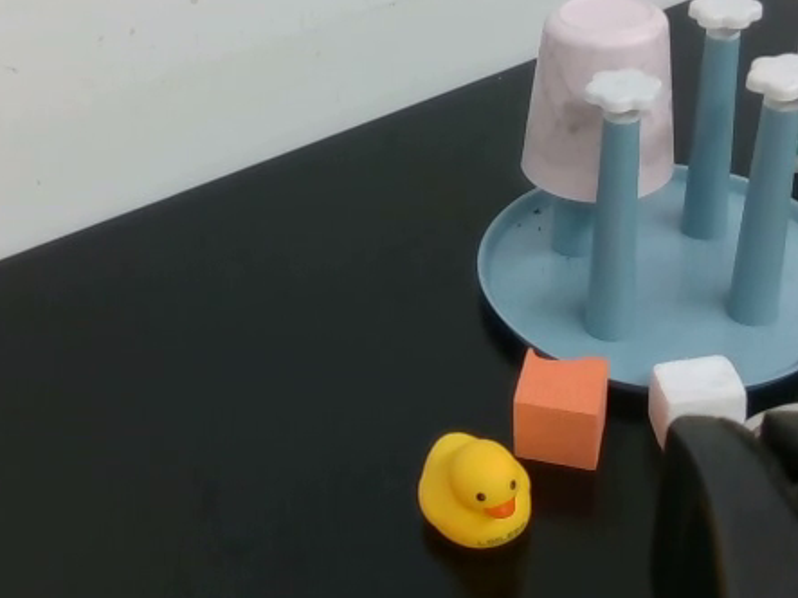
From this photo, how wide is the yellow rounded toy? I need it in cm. 4.5 cm
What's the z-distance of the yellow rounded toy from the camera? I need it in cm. 42.5 cm
